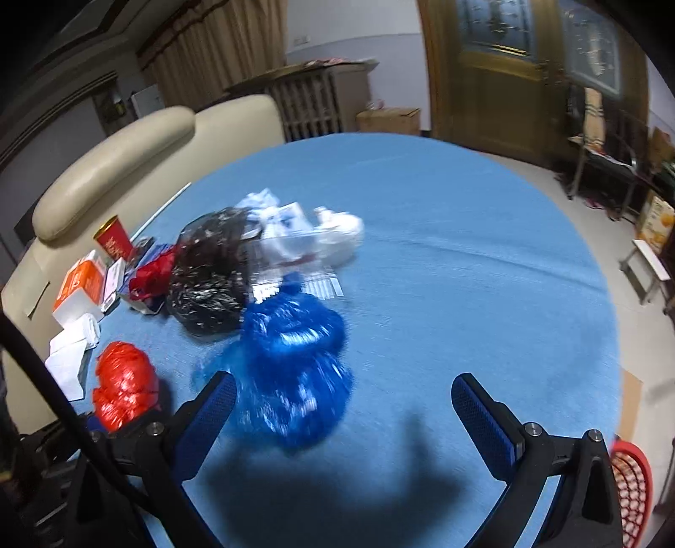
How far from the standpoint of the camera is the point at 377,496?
4.69 inches

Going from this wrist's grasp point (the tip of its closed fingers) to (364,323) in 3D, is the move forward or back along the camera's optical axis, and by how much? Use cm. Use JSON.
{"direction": "forward", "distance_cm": 7.2}

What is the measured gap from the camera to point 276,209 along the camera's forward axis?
7.78 inches

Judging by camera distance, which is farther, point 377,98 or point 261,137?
point 377,98

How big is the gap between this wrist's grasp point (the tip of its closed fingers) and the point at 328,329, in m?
0.02

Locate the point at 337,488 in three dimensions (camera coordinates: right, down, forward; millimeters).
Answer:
(-2, 117, 126)

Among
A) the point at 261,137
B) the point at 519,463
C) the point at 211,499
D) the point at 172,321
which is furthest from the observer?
the point at 261,137

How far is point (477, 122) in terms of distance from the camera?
5.701ft

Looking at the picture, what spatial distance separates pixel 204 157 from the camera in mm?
597

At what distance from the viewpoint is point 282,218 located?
194 mm

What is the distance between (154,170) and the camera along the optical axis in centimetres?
48.5

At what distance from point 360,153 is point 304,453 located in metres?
0.49

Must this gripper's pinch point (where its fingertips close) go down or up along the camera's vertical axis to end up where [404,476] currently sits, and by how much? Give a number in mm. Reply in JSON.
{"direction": "down", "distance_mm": 71}

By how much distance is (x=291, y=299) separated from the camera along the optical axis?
0.489 ft

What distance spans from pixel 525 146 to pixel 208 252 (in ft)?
8.84

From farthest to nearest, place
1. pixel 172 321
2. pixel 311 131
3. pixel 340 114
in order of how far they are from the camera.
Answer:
pixel 311 131 > pixel 340 114 > pixel 172 321

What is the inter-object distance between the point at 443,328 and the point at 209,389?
6.41 inches

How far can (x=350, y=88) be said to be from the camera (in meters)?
1.60

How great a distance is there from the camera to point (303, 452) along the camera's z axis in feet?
0.47

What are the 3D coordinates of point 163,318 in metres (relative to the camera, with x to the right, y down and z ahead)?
(-0.205, 0.026, 0.248)

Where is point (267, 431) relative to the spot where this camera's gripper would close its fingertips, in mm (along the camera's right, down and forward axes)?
(-41, 37, -7)

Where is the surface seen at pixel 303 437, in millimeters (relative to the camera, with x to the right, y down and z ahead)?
(-20, 76, 123)

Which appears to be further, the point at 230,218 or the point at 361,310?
the point at 361,310

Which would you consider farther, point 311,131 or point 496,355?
point 311,131

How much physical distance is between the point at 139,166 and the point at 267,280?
60.8 centimetres

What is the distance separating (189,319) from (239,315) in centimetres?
4.6

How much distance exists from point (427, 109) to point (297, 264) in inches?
98.50
